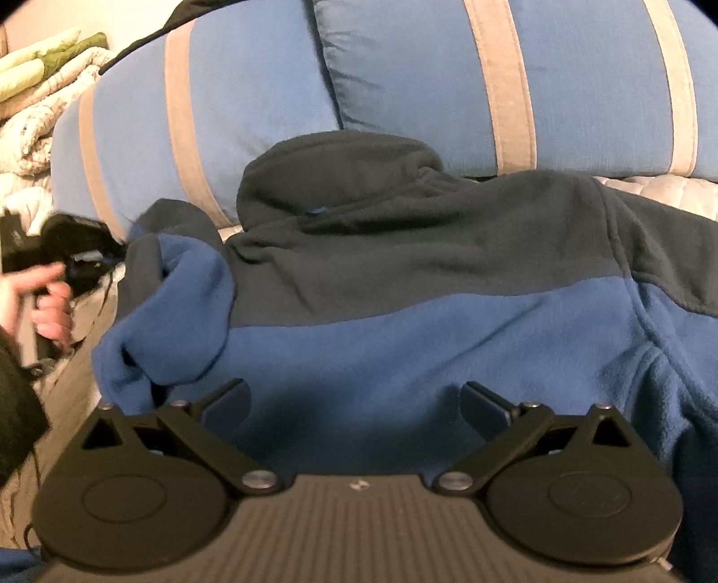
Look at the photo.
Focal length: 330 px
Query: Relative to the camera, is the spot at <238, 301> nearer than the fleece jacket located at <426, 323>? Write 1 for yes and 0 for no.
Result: 0
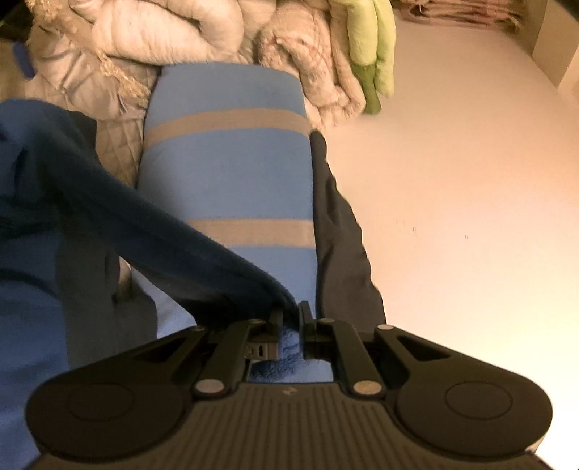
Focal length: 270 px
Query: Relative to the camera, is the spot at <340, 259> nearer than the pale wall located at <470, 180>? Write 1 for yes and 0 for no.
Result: 1
